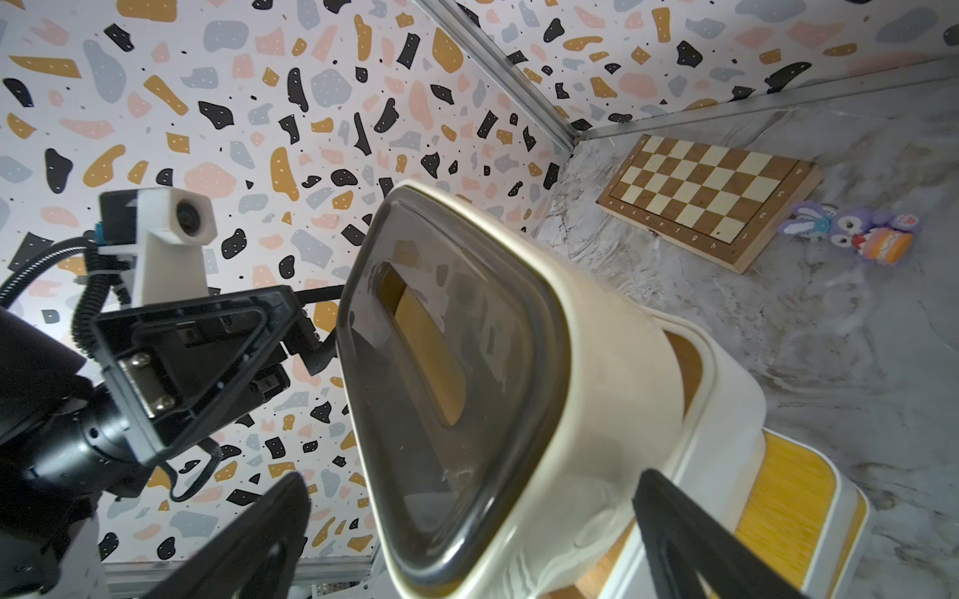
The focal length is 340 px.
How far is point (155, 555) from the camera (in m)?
0.579
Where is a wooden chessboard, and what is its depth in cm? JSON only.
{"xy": [711, 196], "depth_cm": 41.6}
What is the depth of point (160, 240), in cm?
19.4
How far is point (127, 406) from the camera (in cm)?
14.1
